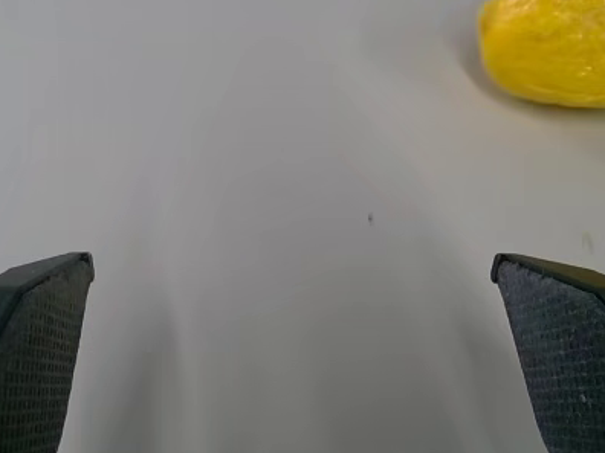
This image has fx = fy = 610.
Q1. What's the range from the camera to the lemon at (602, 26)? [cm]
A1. It's roughly 19.5 cm from the lens.

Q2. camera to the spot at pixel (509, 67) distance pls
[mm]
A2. Its depth is about 210 mm.

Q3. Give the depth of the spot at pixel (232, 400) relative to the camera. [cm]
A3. Somewhere near 13.2 cm.

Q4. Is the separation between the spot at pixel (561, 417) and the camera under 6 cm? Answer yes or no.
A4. no

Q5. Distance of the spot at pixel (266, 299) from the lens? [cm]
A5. It's 15.1 cm away.

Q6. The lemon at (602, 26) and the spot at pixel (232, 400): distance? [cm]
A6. It comes to 16.0 cm.

